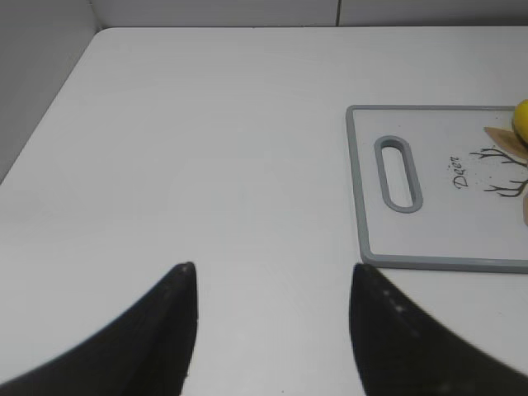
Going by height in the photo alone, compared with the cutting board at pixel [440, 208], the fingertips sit lower.
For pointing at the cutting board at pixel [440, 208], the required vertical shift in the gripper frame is down.
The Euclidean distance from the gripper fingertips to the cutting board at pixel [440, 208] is 33.7cm.
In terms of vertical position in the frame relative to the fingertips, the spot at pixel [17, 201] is further up.
